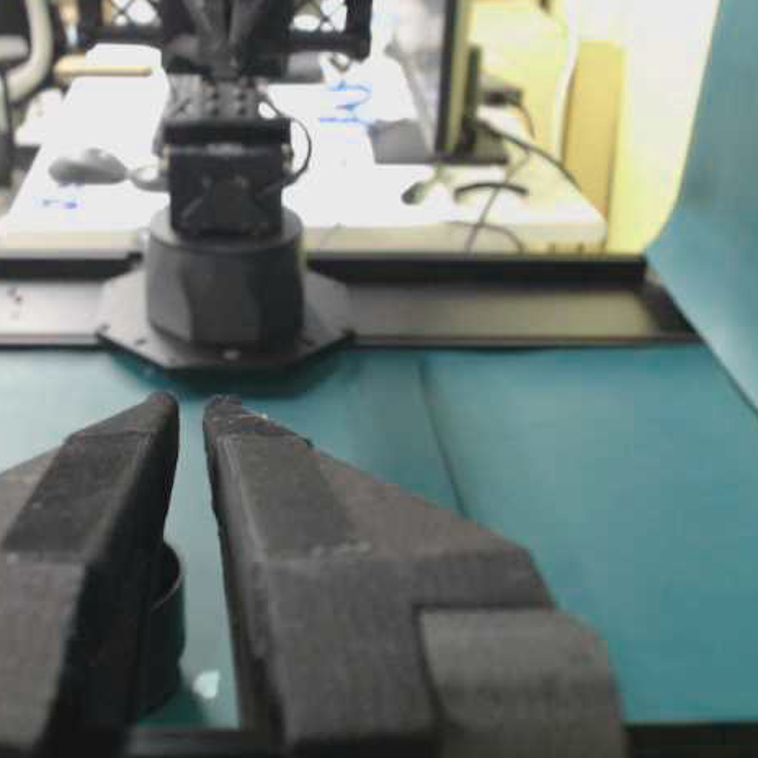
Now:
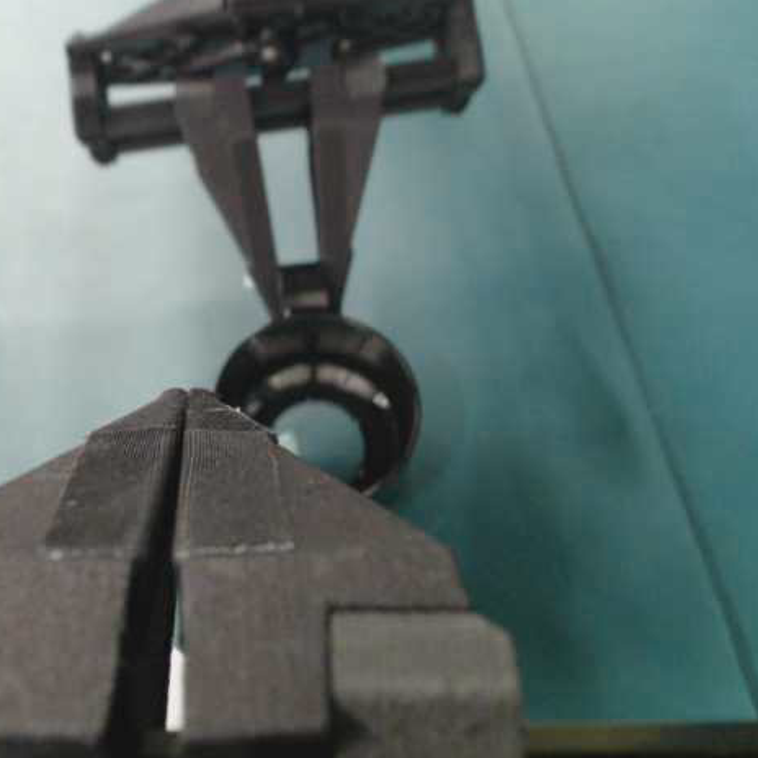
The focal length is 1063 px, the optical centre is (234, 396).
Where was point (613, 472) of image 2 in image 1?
out of view
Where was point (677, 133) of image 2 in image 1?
[599, 584]
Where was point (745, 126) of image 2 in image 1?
[660, 585]
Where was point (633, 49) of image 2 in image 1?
[558, 510]
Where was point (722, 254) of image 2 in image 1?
[645, 697]
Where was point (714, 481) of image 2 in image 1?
out of view
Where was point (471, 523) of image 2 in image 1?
out of view
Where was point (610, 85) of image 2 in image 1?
[538, 538]
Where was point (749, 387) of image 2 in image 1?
out of view
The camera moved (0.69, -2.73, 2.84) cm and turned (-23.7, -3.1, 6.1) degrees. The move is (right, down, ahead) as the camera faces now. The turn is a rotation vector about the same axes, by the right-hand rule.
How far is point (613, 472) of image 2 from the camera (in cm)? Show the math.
In image 1: out of view, so can't triangulate
Estimated depth ≈ 41.2 cm
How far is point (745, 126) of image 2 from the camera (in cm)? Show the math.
In image 1: (660, 585)
Lens distortion: small
Without the rotation = (660, 585) rotated by (23.7, 3.1, -6.1) degrees = (734, 86)
Disparity in y = 86 - 126 = -40 px
Pixels from centre = 86 - 396 = -310 px
Depth = (focal length * move down - pixels from centre * move ahead) / disparity = (1063 * (-2.73) - (-310) * 2.84) / (-40) = (-2901.99 - (-880.4)) / (-40) = -2021.59 / (-40) = 50.5 cm
